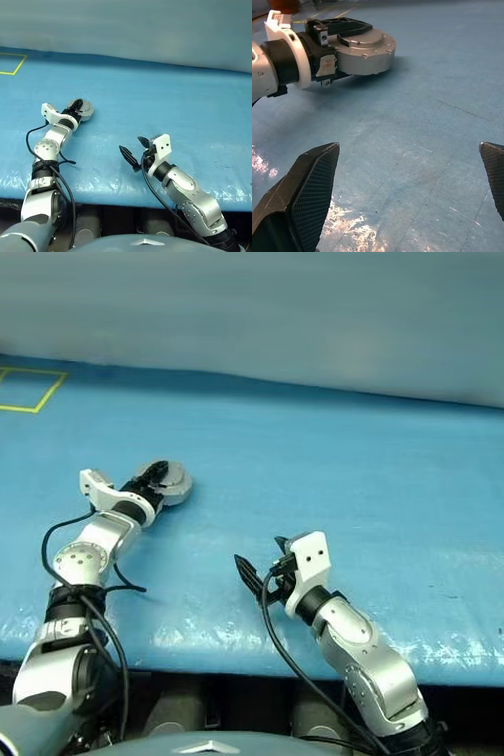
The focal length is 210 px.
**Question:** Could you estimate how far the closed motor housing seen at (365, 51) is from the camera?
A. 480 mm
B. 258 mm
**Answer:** B.

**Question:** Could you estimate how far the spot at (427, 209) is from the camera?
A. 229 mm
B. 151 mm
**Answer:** B.

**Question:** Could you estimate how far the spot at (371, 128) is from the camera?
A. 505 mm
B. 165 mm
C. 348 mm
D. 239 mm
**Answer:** D.

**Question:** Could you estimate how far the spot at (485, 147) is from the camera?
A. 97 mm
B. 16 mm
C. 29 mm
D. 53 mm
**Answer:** A.

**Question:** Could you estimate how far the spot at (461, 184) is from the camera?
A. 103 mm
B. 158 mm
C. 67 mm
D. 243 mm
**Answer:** B.

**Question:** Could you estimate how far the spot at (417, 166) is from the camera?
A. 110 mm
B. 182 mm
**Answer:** B.

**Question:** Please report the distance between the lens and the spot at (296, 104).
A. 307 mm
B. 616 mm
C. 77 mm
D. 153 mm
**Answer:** A.

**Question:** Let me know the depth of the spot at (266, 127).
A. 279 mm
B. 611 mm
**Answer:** A.

